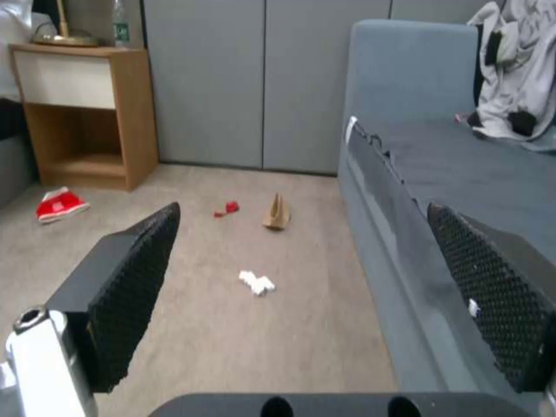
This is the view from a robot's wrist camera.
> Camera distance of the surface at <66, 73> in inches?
42.5
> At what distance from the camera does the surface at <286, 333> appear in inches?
27.2
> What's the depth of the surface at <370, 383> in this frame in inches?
23.6
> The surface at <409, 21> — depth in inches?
44.3
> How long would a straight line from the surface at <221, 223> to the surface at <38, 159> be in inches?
35.3
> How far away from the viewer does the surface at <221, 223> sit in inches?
42.0
